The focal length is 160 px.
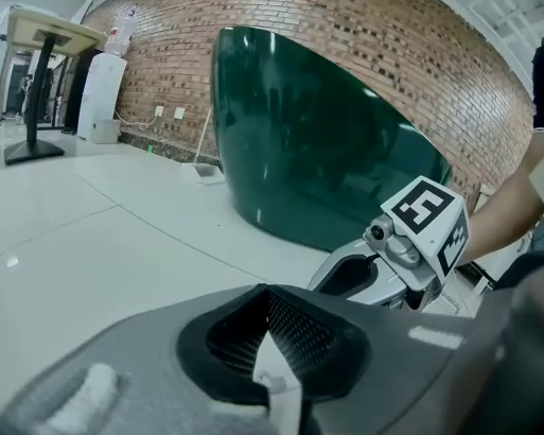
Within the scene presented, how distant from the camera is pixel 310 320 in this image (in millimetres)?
66

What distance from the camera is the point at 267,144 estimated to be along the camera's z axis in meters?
0.443

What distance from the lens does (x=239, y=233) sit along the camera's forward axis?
546 mm

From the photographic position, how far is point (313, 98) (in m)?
0.352

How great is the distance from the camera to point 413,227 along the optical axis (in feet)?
0.460

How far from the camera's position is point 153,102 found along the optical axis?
1.006 metres

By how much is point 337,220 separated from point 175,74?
1595 mm

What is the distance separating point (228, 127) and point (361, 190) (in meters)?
0.467

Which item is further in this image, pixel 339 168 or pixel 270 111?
pixel 339 168

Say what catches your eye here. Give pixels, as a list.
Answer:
- brick wall (368,36)

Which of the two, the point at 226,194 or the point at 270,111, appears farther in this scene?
the point at 226,194

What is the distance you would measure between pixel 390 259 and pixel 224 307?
0.174m

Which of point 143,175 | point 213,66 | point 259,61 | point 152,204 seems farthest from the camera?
point 143,175

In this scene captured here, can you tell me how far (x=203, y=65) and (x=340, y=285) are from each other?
1.534 m

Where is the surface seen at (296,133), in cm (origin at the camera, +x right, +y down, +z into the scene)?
(7.0, -23.3, 40.9)

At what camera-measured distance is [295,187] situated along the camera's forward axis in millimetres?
493

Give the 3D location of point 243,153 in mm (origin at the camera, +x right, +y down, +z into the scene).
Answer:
(-90, -204, 480)

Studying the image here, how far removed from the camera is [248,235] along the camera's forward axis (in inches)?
22.23
